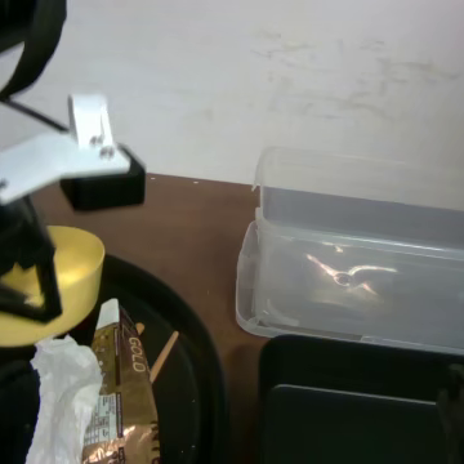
> To keep away from the yellow bowl at 0,329, should the gripper head left or head right?
1. left 2. right
2.
> Would the shallow black tray at 347,392 be described as being to the right of the gripper?
1. No 2. Yes
2.
